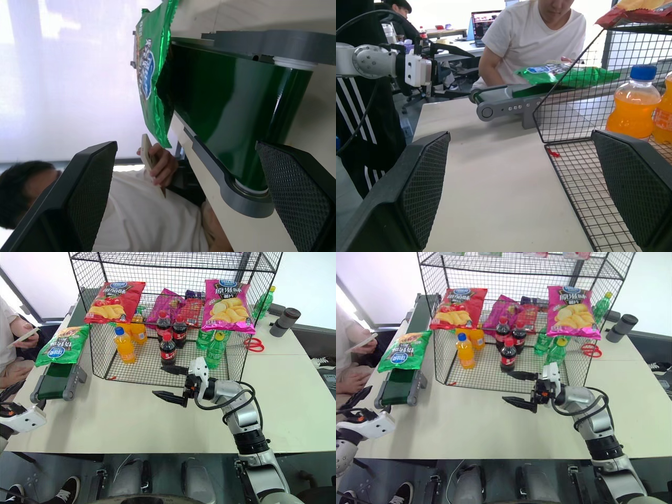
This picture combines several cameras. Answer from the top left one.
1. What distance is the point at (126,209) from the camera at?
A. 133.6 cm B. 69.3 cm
B
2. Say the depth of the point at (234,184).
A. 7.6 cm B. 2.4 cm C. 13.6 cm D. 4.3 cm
C
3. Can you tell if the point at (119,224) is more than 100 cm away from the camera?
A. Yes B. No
B
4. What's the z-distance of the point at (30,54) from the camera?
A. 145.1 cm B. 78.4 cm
B
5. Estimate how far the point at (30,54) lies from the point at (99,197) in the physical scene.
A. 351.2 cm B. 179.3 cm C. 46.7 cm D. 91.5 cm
D
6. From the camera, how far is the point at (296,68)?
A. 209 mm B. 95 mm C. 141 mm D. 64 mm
B
